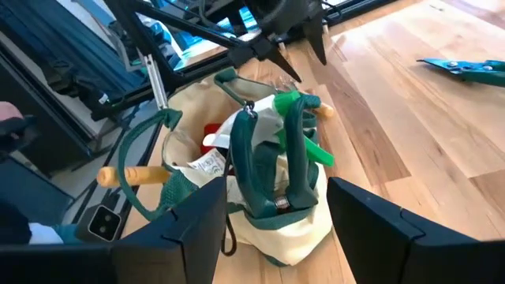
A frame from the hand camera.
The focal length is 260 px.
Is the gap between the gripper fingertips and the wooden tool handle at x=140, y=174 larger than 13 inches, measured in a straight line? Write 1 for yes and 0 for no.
0
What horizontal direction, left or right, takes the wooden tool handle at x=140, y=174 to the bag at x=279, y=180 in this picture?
right
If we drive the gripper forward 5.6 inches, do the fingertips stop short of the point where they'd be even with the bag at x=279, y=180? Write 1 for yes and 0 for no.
0
